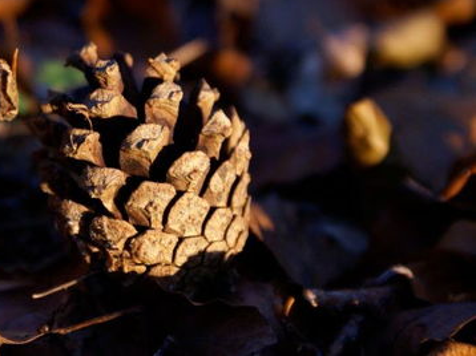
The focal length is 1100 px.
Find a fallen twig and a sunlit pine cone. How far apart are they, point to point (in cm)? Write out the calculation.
Fallen twig: at (87, 323), depth ≈ 21.8 cm
Sunlit pine cone: at (148, 170), depth ≈ 21.3 cm
Gap across the image ≈ 3.3 cm
Depth gap = 21.8 − 21.3 = 0.5 cm
Straight-line distance = √(gap across the image² + depth gap²) = √(3.3² + 0.5²) = 3.3 cm
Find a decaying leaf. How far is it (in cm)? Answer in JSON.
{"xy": [306, 239], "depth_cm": 24.9}
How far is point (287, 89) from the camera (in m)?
0.359
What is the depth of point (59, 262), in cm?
23.8
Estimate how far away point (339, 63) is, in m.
0.368
